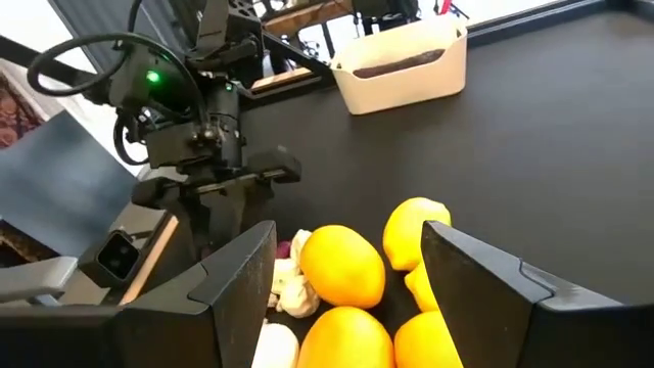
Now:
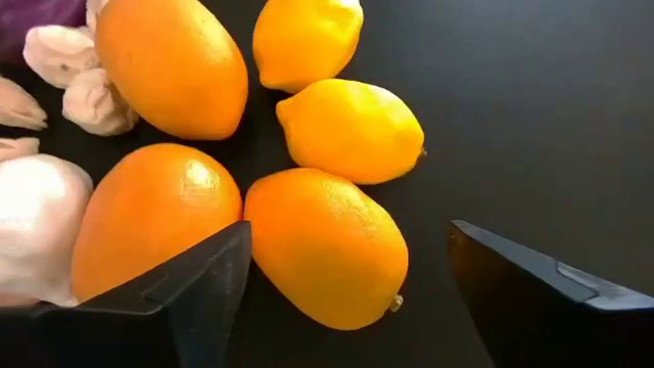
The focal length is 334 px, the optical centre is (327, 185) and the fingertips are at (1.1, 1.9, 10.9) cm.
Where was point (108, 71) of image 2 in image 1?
[306, 274]
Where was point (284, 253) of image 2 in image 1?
out of view
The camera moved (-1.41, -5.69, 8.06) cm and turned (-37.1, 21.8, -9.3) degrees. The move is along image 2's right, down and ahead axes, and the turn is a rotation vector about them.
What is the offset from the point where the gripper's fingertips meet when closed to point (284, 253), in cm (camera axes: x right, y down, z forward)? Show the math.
In image 1: out of view, so can't triangulate
Depth ~ 13.0 cm
Right of the camera = (x - centre x) * depth / focal length = (284 - 327) * 13.0 / 334 = -1.7 cm
Down from the camera = (y - centre y) * depth / focal length = (253 - 185) * 13.0 / 334 = 2.6 cm
From the fingertips = (right, down, depth) - fingertips = (-1.7, 2.6, 13.0) - (1.1, 1.9, 10.9) = (-2.8, 0.7, 2.1) cm
Between the fingers? no
